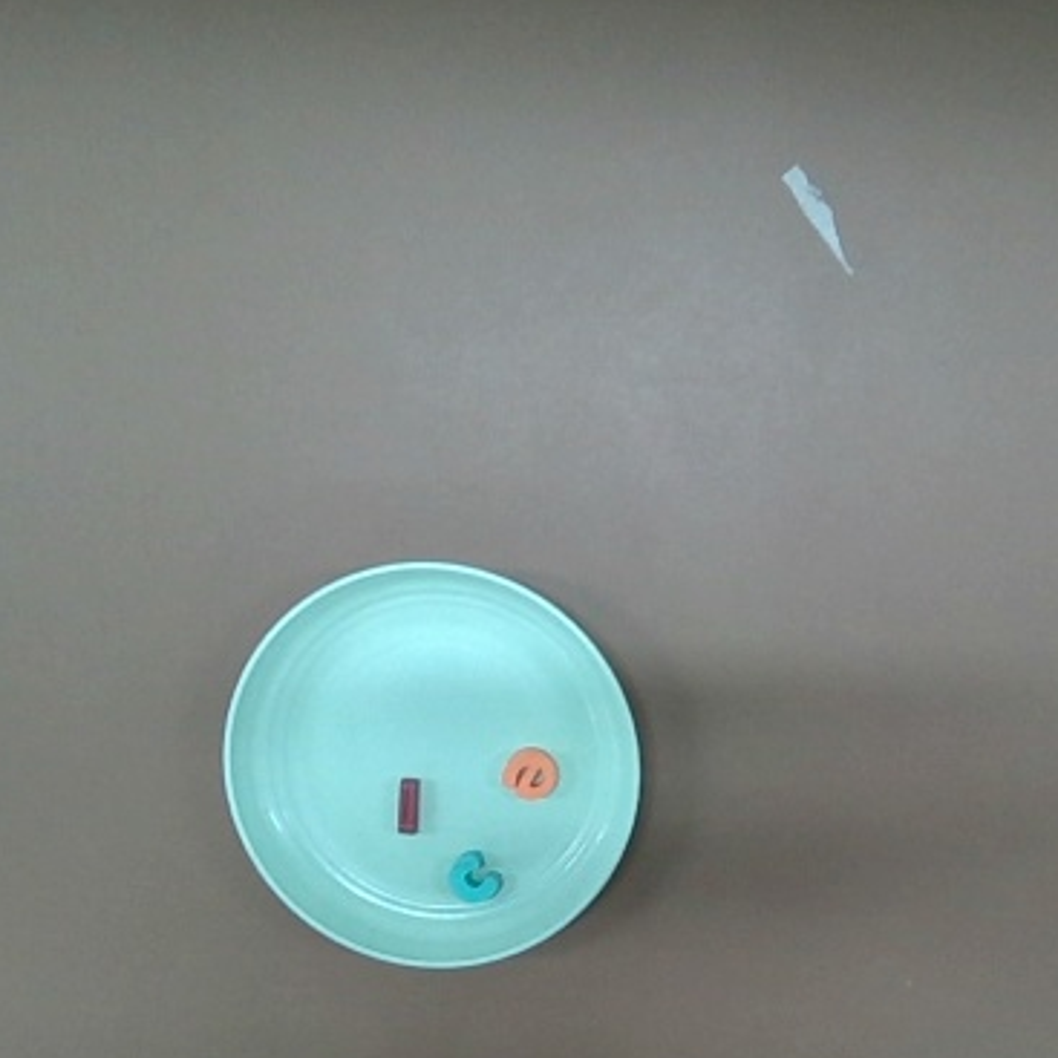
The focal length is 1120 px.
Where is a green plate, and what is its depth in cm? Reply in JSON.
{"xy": [422, 670], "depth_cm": 54.2}
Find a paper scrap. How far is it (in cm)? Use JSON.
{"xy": [802, 185], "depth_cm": 50.9}
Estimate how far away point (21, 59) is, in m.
0.501
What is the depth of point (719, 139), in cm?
50.6
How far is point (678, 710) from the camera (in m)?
0.549
